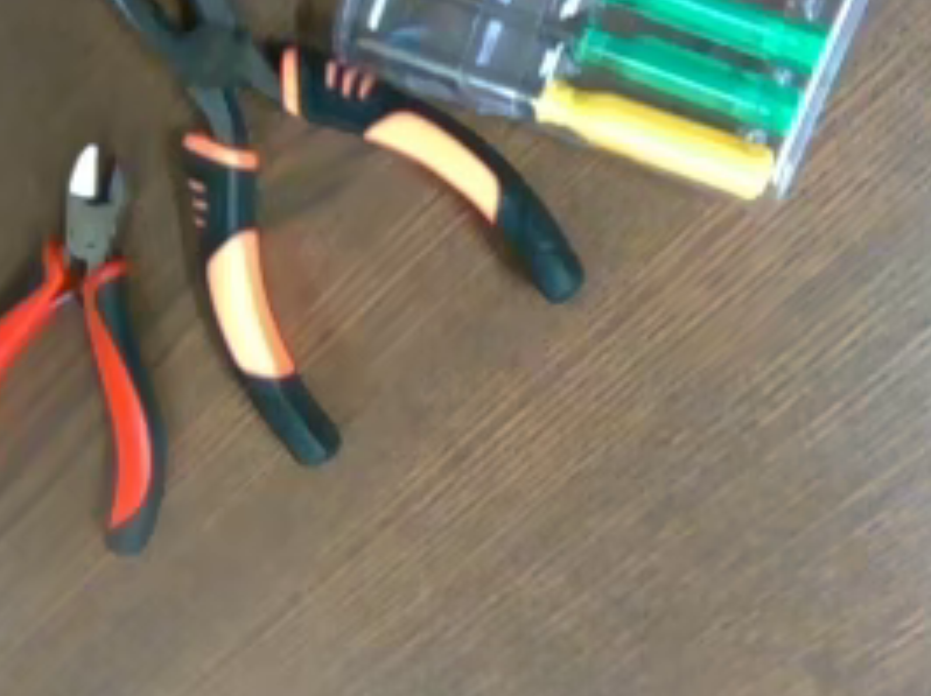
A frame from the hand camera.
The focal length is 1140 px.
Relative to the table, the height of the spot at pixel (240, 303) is 16 mm.
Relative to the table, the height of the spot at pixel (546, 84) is 17 mm.
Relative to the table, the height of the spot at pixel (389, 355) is 0 mm.
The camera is 288 mm above the table.
